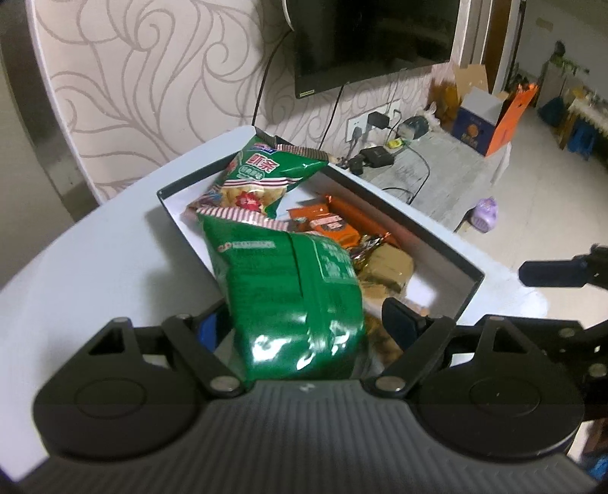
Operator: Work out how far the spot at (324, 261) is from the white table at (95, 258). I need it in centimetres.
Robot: 29.1 centimetres.
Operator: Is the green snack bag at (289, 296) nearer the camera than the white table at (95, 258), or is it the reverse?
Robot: The green snack bag.
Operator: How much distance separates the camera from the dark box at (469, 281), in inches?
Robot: 8.7 inches.
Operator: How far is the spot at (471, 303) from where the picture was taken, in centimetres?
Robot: 23.7 centimetres.
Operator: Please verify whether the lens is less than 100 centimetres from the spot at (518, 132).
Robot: Nope.
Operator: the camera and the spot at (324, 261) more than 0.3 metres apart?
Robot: Nope.
